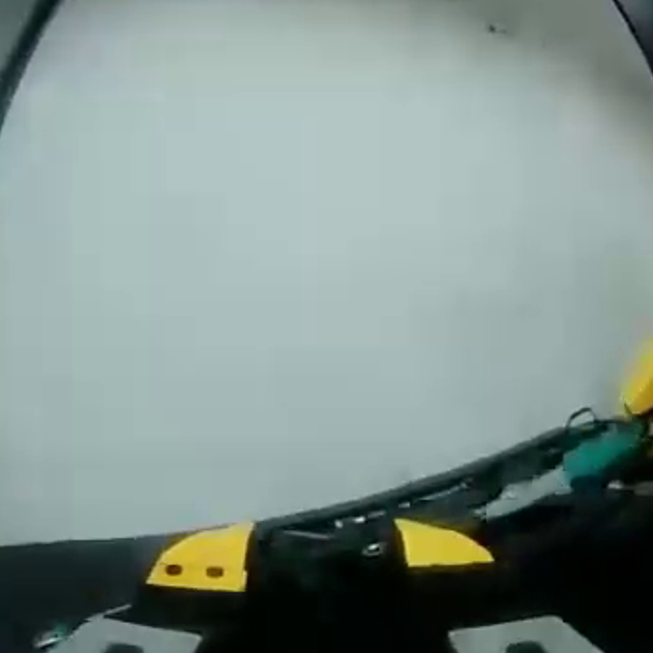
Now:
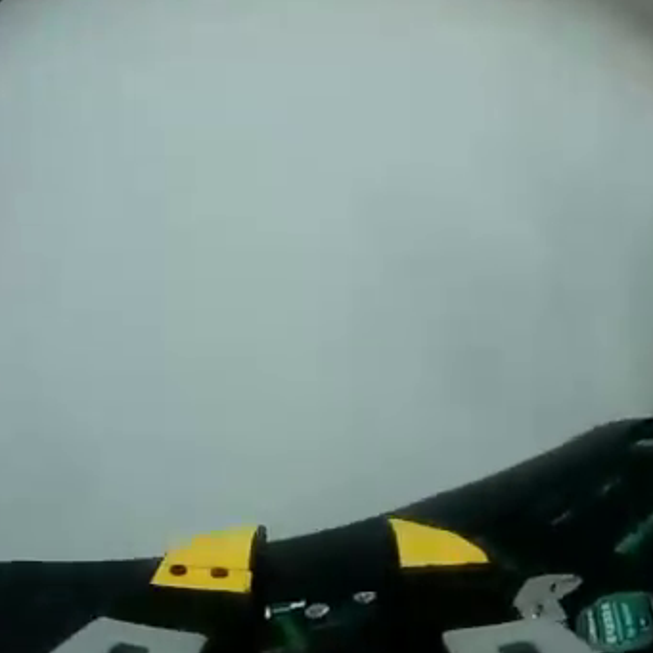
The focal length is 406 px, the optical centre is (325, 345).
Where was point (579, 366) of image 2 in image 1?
[534, 384]
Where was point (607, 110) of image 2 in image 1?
[567, 173]
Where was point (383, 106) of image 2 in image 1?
[387, 174]
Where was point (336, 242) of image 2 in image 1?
[351, 283]
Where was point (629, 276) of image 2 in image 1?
[576, 314]
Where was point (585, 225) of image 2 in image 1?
[540, 273]
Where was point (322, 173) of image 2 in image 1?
[341, 228]
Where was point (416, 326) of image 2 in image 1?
[409, 349]
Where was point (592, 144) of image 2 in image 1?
[551, 205]
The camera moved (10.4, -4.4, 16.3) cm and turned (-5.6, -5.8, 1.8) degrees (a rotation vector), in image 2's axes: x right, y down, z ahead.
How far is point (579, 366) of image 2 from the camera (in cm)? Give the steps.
Same point in image 1: (534, 384)
Lens distortion: too large to triangulate
Estimated depth ≈ 62.1 cm
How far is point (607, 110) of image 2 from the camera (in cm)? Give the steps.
Same point in image 1: (567, 173)
Lens distortion: too large to triangulate
Estimated depth ≈ 76.1 cm
